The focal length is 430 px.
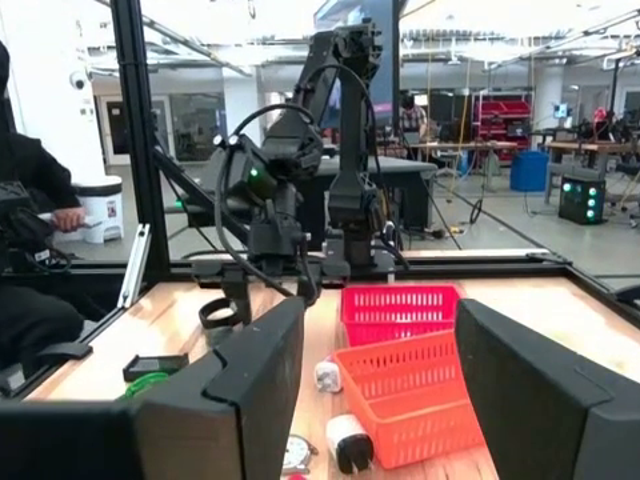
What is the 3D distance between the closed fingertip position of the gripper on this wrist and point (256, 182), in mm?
403

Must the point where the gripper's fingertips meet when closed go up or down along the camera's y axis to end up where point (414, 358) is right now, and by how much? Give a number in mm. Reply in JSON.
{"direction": "down", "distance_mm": 104}

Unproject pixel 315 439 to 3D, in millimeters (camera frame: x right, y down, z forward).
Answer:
(-4, 178, 386)

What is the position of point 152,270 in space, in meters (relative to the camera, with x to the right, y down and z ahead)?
(-0.293, 0.053, 0.777)

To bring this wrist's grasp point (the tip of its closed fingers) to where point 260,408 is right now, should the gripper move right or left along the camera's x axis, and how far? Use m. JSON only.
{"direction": "left", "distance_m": 0.025}

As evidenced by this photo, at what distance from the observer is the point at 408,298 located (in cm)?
59.0

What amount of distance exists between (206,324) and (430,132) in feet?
12.349

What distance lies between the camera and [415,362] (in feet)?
1.472

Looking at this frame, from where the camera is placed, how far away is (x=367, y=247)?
2.504 feet

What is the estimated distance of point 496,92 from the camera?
423.7 centimetres

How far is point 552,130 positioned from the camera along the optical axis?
431.7 cm

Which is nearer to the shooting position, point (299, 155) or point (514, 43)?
point (299, 155)

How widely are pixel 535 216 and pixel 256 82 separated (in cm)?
289.4

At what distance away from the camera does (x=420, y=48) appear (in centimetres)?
415.5

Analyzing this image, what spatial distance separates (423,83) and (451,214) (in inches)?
53.65

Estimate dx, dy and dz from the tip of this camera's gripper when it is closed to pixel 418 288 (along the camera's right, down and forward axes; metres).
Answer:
(0.119, 0.047, 0.478)

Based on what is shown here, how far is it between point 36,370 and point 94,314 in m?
0.323

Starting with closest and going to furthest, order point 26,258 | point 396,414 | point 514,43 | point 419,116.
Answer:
point 396,414
point 26,258
point 419,116
point 514,43

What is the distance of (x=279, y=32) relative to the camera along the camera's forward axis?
3.880m

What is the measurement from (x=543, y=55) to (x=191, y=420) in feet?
16.759

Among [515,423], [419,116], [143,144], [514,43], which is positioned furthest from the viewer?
[514,43]

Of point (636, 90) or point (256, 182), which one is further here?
point (636, 90)

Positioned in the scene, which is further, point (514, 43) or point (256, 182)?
point (514, 43)

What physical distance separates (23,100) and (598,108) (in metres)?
4.958

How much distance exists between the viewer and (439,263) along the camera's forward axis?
812 mm

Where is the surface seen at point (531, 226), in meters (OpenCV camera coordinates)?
(1.925, -0.127, 3.850)

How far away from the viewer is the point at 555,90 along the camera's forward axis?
4.333 m
